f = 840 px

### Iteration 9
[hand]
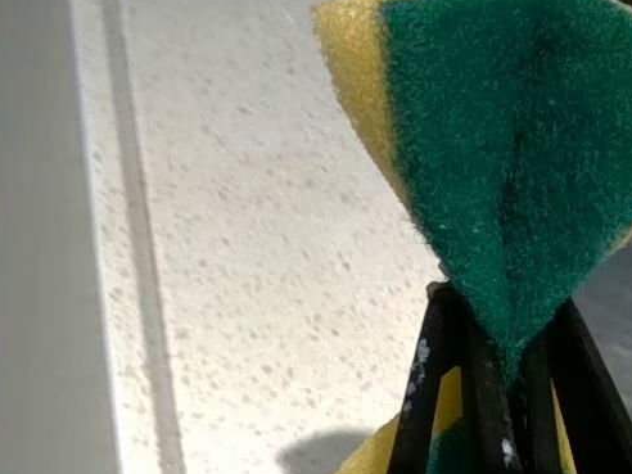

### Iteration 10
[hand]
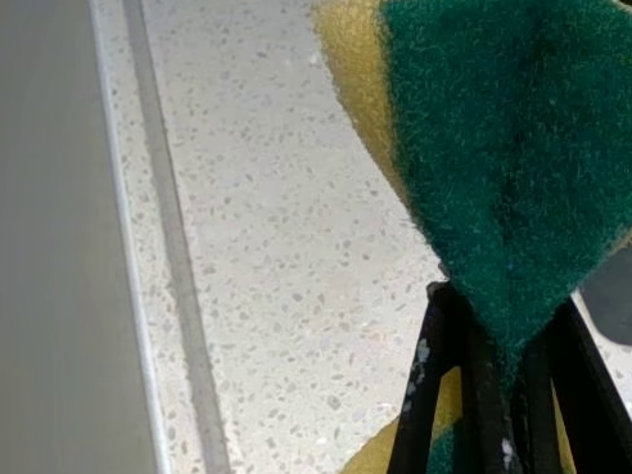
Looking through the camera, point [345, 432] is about 11.9 inches away.
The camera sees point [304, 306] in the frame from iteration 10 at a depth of 13.0 inches.
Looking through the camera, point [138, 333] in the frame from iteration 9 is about 13.2 inches away.
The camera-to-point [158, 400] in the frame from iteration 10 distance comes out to 11.7 inches.
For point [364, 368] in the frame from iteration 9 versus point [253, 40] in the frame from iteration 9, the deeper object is point [253, 40] in the frame from iteration 9.
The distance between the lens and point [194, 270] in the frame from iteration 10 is 13.6 inches.
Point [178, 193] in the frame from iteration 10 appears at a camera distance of 14.5 inches.
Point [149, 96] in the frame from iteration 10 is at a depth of 15.3 inches.
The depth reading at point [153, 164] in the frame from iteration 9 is 16.0 inches.
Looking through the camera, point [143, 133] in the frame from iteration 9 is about 16.4 inches away.
